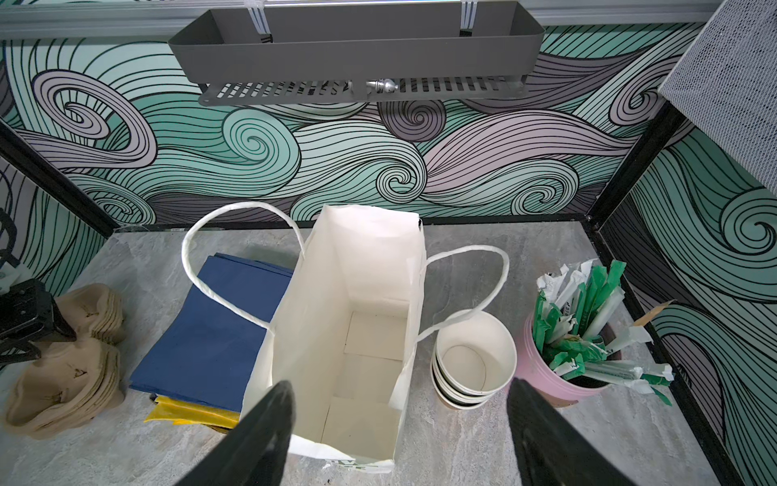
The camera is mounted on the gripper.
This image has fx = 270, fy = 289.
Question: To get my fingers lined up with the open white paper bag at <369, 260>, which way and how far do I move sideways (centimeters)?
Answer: 4 cm left

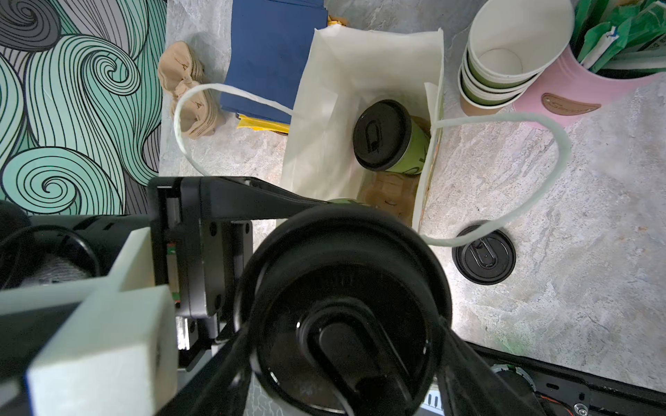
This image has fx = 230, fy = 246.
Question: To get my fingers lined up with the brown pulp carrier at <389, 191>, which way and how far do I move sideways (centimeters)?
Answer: 9 cm right

